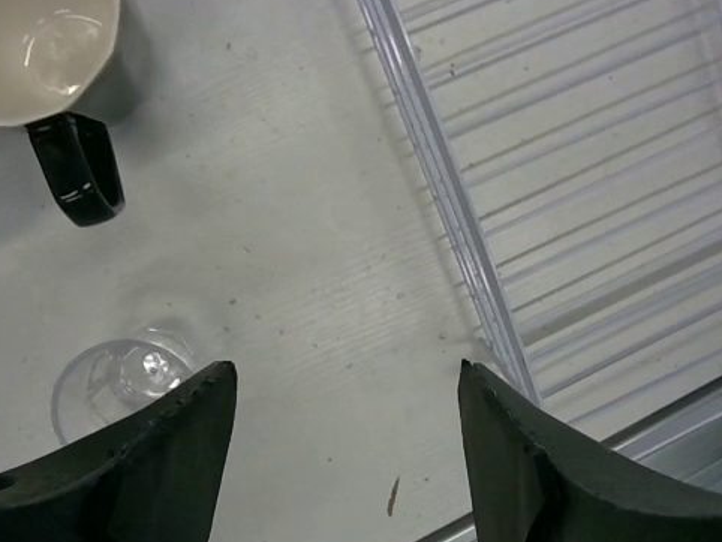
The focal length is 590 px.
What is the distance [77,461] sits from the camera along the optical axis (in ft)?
0.295

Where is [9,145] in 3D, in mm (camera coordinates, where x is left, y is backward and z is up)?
(176, -298, 62)

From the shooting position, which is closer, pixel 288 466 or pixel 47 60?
pixel 47 60

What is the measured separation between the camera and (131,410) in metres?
0.323

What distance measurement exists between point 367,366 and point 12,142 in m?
0.220

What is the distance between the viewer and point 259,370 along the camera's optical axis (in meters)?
0.332

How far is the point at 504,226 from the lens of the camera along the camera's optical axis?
0.344 metres

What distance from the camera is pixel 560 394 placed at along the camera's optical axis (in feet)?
1.199

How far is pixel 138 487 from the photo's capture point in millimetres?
96

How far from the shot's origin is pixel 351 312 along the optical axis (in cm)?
33.7

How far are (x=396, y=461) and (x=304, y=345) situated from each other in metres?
0.094

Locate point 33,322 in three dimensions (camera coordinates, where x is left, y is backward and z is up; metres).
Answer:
(0.173, -0.309, -0.027)

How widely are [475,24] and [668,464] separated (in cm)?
30.9

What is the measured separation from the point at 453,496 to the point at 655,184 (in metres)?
0.232

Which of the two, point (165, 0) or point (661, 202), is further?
point (661, 202)

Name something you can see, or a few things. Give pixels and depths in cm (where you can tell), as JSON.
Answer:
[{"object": "clear glass", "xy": [126, 384]}, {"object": "dish rack", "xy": [435, 166], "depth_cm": 33.5}]

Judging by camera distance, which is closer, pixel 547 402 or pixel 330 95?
pixel 330 95

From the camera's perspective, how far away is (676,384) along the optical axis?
378 mm
